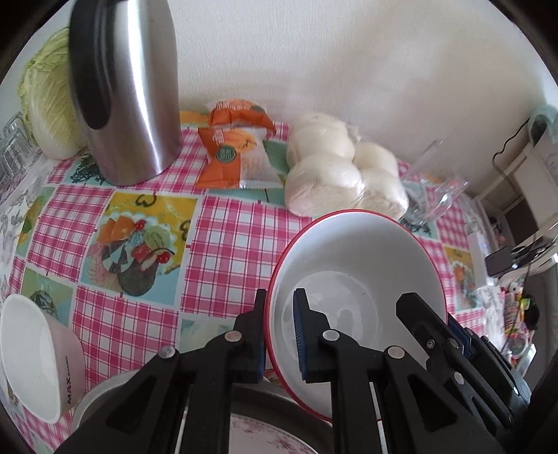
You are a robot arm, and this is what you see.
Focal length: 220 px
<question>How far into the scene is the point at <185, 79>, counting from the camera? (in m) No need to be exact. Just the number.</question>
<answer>0.26</answer>
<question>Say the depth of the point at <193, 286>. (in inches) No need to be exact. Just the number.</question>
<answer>7</answer>
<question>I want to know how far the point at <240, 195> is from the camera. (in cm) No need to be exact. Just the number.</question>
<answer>23</answer>
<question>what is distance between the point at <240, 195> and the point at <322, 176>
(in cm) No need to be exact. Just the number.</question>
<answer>10</answer>
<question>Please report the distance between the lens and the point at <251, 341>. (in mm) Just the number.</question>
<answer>79</answer>
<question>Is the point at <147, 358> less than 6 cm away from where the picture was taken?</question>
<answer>no</answer>
